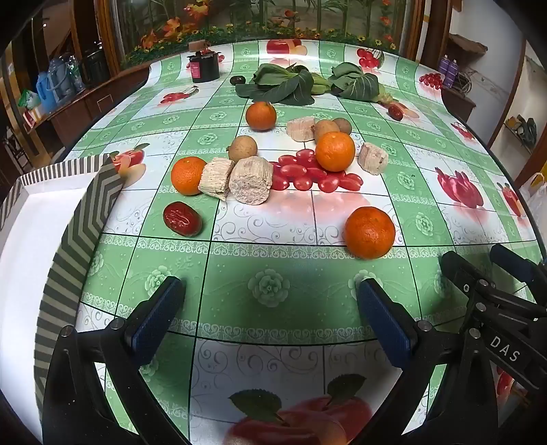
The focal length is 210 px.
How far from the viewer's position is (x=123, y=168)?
0.18m

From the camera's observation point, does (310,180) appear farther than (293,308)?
Yes

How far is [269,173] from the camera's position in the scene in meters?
0.14

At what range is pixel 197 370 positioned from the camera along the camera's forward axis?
0.09 meters

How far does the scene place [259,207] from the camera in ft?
0.49

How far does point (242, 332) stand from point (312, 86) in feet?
1.05

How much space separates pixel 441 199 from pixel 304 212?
0.487 feet

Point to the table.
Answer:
(273, 294)

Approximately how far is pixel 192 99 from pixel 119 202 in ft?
0.71

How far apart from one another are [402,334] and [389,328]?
1.0 cm

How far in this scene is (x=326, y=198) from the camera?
154mm

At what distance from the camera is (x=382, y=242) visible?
0.352 ft

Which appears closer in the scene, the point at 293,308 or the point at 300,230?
the point at 293,308

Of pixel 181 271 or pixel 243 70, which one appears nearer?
pixel 181 271

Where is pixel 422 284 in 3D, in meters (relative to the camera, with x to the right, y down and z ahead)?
(0.104, 0.042, 0.113)

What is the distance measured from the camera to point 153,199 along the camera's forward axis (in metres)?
0.15

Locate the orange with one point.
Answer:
[369,232]

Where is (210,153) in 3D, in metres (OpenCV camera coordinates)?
(-0.057, -0.067, 0.187)

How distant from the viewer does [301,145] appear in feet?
0.63
